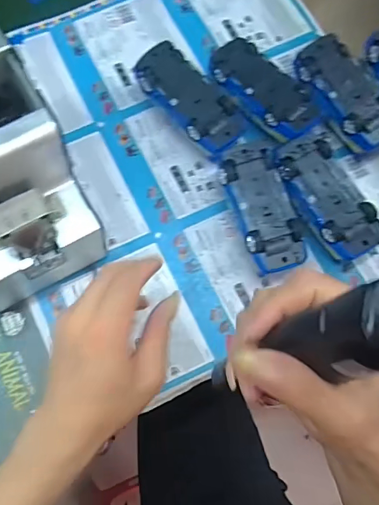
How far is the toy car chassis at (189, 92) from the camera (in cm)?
44.5
